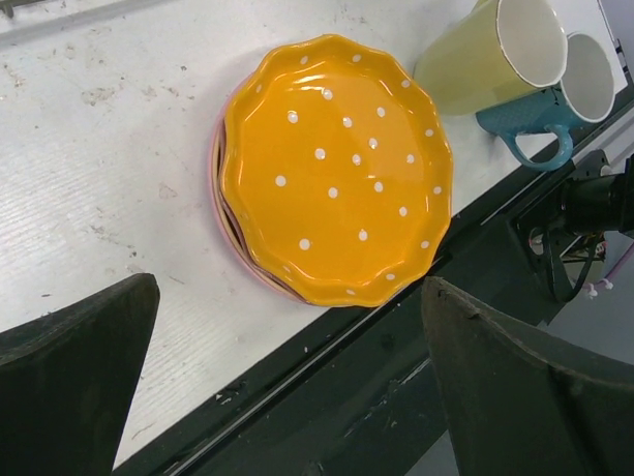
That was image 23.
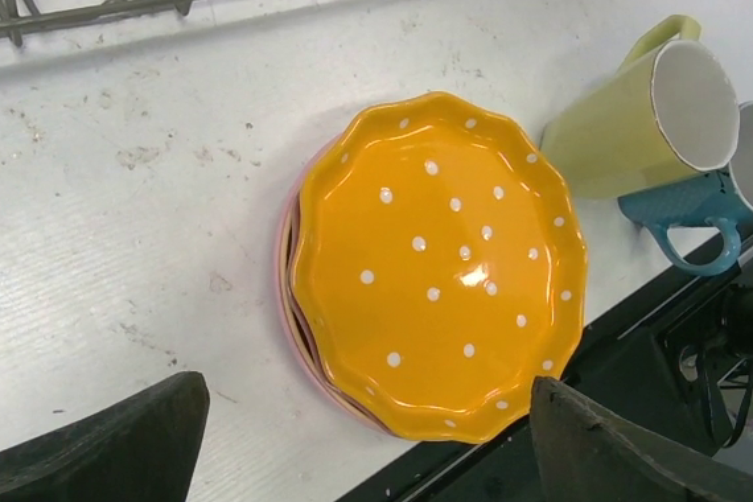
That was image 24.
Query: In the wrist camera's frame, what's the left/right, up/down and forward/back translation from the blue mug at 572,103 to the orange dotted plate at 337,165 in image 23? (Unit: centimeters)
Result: left by 22.0 centimeters, down by 6.7 centimeters and back by 7.1 centimeters
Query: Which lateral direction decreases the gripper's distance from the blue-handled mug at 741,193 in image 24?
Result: right
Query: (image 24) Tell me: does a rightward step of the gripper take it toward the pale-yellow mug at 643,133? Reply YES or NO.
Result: YES
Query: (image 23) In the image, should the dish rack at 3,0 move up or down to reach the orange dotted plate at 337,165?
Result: down
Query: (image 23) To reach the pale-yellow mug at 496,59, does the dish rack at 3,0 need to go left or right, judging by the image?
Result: right
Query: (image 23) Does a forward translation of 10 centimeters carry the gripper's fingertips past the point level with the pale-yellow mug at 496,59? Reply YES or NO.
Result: NO
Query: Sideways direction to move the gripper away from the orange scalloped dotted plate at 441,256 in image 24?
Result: left
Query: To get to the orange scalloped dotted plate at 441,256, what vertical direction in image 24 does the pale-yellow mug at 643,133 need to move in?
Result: down
